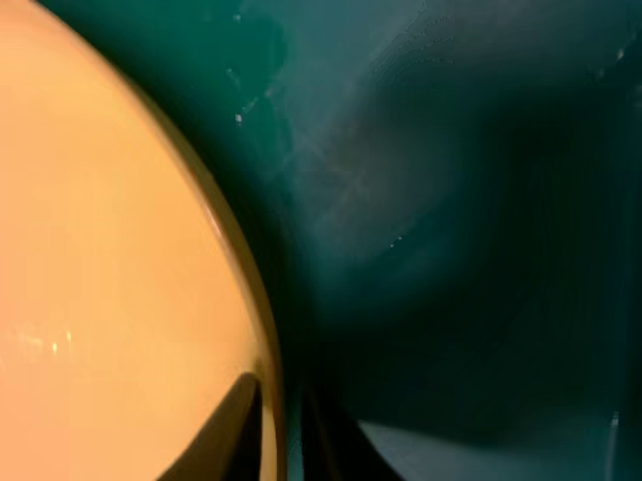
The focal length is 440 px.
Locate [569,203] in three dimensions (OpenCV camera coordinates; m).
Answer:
(0.041, -0.006, 0.076)

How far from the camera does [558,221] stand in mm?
77

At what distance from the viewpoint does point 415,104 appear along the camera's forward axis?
0.255ft

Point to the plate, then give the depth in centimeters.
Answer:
[30,241], 10.9 centimeters

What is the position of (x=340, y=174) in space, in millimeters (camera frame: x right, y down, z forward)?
(4, -13, 84)

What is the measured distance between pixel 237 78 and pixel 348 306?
51 mm

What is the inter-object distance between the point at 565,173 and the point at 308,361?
6.1 cm

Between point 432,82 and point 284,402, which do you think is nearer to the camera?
point 432,82

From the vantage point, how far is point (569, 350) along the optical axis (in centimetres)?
8.1

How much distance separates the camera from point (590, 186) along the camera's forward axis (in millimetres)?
74

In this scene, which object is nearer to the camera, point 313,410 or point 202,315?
point 313,410

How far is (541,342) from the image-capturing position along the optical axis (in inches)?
3.24

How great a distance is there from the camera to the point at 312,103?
3.24 inches

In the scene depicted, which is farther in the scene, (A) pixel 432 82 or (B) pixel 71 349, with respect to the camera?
(B) pixel 71 349

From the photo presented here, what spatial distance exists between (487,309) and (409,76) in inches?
1.75

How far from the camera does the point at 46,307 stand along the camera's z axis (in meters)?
0.113

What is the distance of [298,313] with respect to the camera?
94 millimetres

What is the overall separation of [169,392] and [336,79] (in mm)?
84
